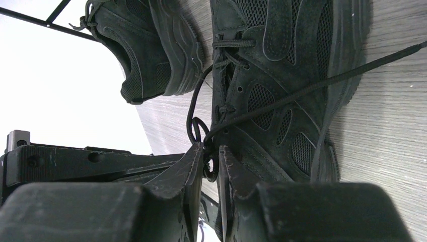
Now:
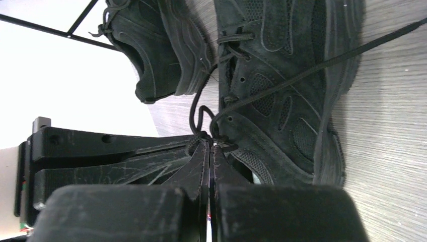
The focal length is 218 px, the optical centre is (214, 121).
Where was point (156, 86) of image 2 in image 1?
[143, 86]
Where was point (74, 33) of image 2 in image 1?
[54, 21]
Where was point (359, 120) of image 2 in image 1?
[357, 133]
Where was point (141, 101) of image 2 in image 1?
[127, 101]
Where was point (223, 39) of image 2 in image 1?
[219, 44]
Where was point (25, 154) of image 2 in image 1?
out of view
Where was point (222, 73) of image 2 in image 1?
[218, 80]
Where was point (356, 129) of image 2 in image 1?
[354, 141]
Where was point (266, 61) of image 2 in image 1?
[266, 71]
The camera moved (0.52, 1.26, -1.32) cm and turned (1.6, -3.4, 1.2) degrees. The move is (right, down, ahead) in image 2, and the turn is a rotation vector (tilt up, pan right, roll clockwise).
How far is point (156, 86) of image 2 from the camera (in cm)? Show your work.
Match in image 1: (143, 86)
Lens distortion: small
With the camera's turn undone = (143, 86) rotated by (-1.6, 3.4, -1.2) degrees = (157, 94)
Shift in y = 94 − 86 = 8 px, too small to triangulate
Estimated depth ≈ 29.1 cm
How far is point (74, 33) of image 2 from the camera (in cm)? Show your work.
Match in image 1: (54, 21)
Lens distortion: small
With the camera's turn undone = (54, 21) rotated by (-1.6, 3.4, -1.2) degrees = (73, 35)
Shift in y = 35 − 33 = 2 px, too small to triangulate
Estimated depth ≈ 53.8 cm
